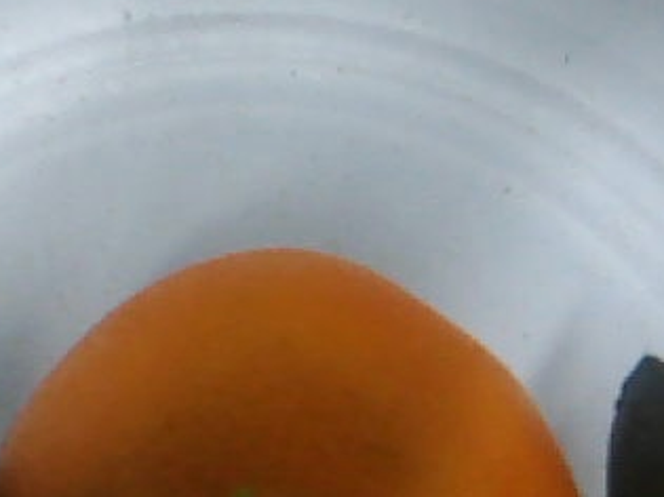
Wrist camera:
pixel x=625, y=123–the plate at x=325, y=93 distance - 4.9 centimeters.
